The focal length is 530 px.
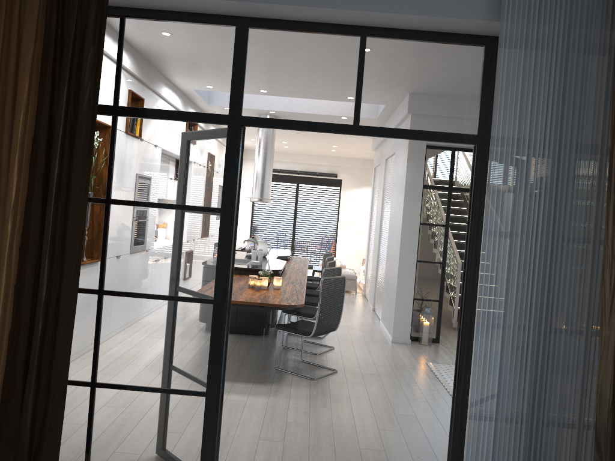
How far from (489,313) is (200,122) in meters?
1.85

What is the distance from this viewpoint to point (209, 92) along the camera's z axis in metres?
2.98

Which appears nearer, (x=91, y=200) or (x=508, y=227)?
(x=508, y=227)

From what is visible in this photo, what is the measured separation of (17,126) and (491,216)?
243cm

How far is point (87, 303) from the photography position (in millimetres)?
2996

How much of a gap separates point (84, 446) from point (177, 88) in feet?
6.83

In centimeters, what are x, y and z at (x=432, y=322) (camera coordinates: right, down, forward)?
(168, 141, 713)

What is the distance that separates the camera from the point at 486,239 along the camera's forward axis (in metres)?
2.70

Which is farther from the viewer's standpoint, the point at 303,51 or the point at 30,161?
the point at 303,51

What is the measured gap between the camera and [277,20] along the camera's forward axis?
296 centimetres

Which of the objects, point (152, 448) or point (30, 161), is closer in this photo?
point (30, 161)

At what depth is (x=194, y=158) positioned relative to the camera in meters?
2.99

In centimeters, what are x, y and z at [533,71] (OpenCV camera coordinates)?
(116, -74, 272)

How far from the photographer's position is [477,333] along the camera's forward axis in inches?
107

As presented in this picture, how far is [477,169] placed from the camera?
2.96 metres

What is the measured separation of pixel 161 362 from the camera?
2995 millimetres

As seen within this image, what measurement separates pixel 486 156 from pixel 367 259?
832 cm

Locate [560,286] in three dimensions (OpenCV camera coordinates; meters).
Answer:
(1.28, 0.35, 2.70)

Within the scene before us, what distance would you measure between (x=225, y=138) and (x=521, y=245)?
1680 mm

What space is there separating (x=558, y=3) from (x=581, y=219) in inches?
43.4

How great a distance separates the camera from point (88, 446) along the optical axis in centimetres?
300
